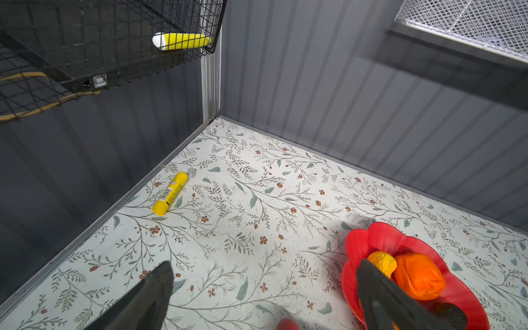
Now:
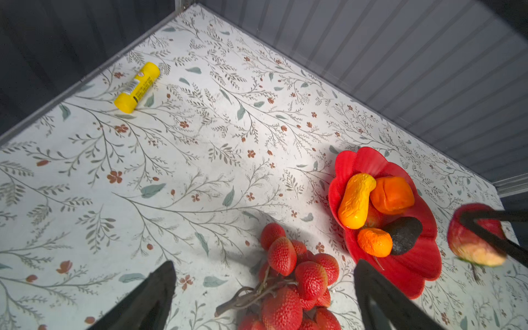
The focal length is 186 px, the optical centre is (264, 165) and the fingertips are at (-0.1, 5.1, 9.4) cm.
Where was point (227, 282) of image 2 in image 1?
out of view
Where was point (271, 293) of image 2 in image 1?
out of view
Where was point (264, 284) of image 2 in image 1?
out of view
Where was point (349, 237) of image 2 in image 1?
out of view
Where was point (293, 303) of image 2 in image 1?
out of view
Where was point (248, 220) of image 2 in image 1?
[262, 316]
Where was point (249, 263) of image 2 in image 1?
out of view
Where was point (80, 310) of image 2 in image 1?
out of view
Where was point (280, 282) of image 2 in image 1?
out of view
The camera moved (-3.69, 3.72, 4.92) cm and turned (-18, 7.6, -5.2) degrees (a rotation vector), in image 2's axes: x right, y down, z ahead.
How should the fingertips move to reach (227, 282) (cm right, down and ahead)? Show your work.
Same point in image 1: out of view, so can't triangulate
Estimated depth ≈ 25.0 cm
Right of the camera ≈ -4.9 cm
Down from the camera ≈ 14.8 cm
Offset = (right, down, depth) - fingertips = (-4.9, 14.8, 25.0) - (-0.1, 5.1, 9.4) = (-4.8, 9.7, 15.6) cm
Between the fingers? no
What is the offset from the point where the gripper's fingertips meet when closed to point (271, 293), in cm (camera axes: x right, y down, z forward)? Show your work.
Same point in image 1: out of view, so can't triangulate
Estimated depth ≈ 20.4 cm
Right of the camera ≈ 0.8 cm
Down from the camera ≈ 13.2 cm
Offset = (right, down, depth) - fingertips = (0.8, 13.2, 20.4) - (-0.1, 5.1, 9.4) = (0.9, 8.1, 11.0) cm
Between the fingers? no
